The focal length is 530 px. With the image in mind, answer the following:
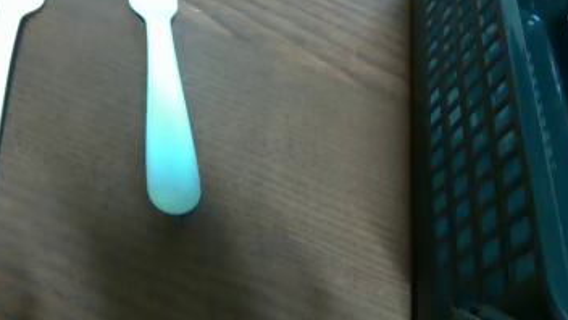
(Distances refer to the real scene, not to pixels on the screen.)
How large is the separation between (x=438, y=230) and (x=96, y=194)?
14.2 cm

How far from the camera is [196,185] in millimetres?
221

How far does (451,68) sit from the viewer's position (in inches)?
10.28

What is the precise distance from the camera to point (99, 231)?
0.645ft

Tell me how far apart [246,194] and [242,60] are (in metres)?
0.08

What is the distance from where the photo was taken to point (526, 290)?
16.3cm

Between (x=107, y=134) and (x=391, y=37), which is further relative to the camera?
(x=391, y=37)

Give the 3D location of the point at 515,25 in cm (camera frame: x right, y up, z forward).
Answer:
(8.7, 5.2, 21.5)

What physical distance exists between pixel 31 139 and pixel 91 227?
46 millimetres

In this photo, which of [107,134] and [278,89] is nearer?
[107,134]

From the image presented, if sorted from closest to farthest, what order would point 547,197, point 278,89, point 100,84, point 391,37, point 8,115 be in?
point 547,197 → point 8,115 → point 100,84 → point 278,89 → point 391,37

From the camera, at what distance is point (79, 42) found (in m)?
0.24

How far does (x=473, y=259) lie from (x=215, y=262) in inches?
3.72

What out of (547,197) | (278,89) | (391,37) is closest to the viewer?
(547,197)

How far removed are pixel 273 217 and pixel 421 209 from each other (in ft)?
0.23

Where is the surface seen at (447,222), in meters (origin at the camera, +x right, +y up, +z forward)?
(0.064, -0.025, 0.224)

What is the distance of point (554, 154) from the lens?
313 mm

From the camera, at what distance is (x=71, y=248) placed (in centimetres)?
18.9

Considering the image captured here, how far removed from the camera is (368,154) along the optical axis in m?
0.27

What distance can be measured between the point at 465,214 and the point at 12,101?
0.624 feet

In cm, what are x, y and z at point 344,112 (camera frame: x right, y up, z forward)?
(3.0, 2.5, 28.1)

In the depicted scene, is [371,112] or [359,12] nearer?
[371,112]

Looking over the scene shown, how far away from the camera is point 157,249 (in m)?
0.20
